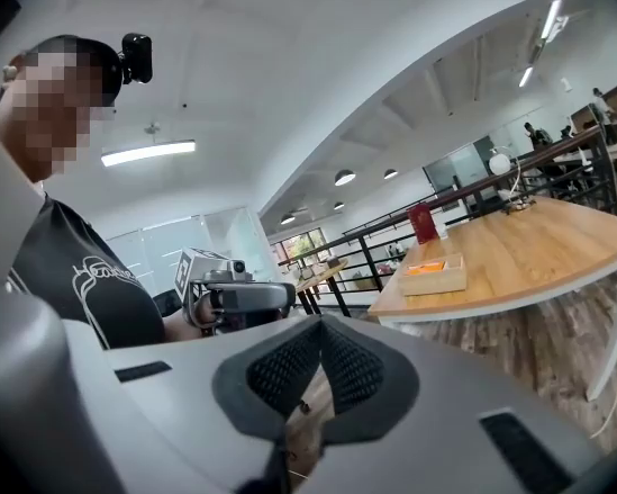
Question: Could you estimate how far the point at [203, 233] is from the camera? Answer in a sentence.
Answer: Relative to the camera, the point at [203, 233] sits at a depth of 2.90 metres.

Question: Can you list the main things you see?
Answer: A person, gripper, table, wooden box, red upright object, lamp, railing and ceiling lights.

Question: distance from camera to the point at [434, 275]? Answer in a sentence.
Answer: The camera sees the point at [434, 275] at a depth of 0.49 metres.

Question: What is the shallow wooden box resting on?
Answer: The wooden-topped table.

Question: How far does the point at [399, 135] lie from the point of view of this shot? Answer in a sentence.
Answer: The estimated depth of the point at [399, 135] from the camera is 4.95 metres.

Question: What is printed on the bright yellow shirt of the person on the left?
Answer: The shirt is black, with white lettering and lines.

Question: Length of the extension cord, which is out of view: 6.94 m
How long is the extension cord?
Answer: 6.94 m

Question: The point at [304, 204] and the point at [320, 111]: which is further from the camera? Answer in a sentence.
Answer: Checking the point at [304, 204] against the point at [320, 111], the farther from the camera turns out to be the point at [304, 204].

